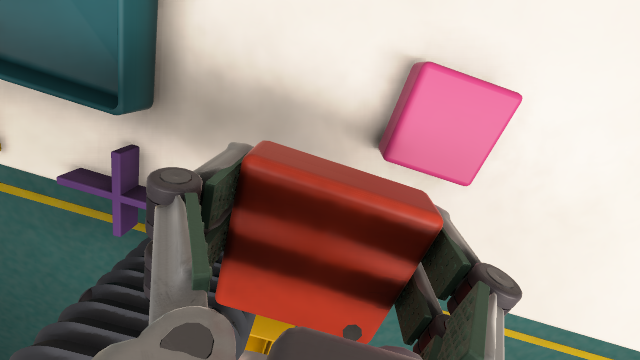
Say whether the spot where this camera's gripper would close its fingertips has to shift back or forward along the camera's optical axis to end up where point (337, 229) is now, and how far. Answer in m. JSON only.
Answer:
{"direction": "back", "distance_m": 0.023}

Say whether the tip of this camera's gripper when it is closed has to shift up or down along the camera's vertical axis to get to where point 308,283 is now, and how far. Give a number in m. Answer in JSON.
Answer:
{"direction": "down", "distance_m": 0.028}

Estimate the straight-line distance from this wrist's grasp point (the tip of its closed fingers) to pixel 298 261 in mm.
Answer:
25

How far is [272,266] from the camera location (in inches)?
4.81

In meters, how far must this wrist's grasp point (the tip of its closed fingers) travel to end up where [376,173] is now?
0.165

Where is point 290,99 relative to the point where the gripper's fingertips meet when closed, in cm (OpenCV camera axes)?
(-3.3, -10.4, 12.5)

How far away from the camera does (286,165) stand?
105 millimetres

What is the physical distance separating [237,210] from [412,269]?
83mm

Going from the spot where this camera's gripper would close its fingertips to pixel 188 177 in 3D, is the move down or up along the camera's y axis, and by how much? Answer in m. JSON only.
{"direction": "up", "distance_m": 0.024}

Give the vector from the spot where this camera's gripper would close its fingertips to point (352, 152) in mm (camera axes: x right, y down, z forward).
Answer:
(32, -52, 143)

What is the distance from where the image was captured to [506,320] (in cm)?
143.3

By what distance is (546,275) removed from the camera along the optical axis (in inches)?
12.80

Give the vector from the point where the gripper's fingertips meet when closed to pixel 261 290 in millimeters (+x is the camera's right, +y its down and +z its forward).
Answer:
(-33, 33, -5)

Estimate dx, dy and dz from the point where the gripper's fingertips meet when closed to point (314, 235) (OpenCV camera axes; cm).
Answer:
(-0.6, 0.2, -2.1)

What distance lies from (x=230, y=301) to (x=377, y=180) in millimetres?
98

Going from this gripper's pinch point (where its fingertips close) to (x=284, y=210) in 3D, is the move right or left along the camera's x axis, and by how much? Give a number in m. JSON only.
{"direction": "left", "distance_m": 0.018}

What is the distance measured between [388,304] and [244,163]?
9.7 cm

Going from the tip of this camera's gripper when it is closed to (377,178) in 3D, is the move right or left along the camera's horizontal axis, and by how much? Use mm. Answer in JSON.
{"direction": "right", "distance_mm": 24}

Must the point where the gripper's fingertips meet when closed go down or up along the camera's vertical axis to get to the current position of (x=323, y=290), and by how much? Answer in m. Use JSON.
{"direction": "down", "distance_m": 0.032}

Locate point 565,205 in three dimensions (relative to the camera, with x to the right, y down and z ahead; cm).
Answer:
(27.4, 2.8, 28.6)
